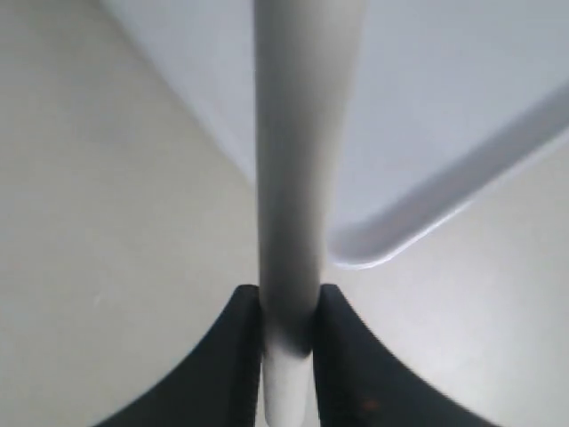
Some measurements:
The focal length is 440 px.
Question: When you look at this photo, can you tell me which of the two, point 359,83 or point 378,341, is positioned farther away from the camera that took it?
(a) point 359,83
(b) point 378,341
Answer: (a)

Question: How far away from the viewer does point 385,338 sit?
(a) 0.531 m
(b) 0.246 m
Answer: (b)

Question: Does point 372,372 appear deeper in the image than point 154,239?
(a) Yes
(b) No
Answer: (b)

